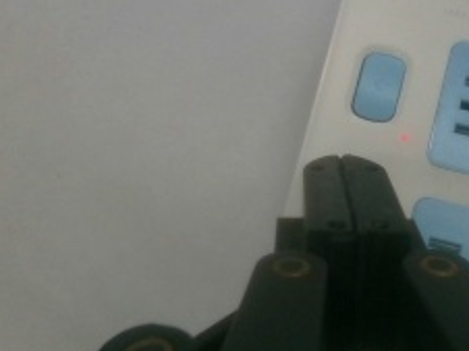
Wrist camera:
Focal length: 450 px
Tell me the actual length of the blue rocker switch.

0.018 m

gripper aperture needed for the blue rocker switch?

0.012 m

Estimate the distance that separates the blue rocker switch at column 378, row 84 and the small red light at column 407, row 136.

0.016 m

What is the distance between the camera and the small red light?

0.117 m

